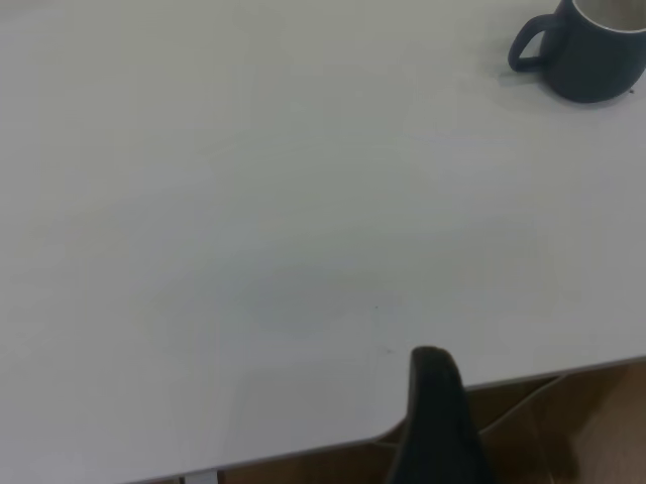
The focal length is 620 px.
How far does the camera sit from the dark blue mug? 20.0 inches
